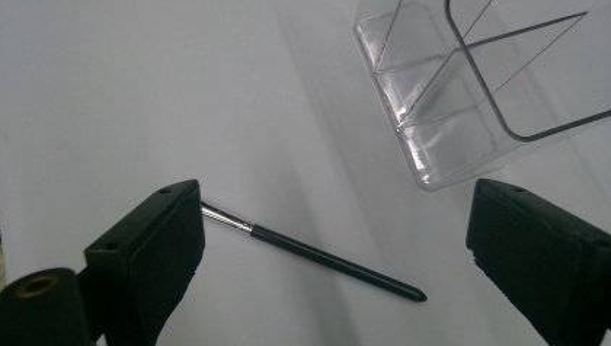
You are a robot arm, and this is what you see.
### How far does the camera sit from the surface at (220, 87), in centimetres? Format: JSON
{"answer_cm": 20.9}

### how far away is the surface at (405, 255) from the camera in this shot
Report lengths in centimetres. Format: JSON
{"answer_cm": 18.1}

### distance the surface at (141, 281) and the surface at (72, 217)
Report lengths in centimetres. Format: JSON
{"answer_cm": 16.3}

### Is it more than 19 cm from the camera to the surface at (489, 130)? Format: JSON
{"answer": false}

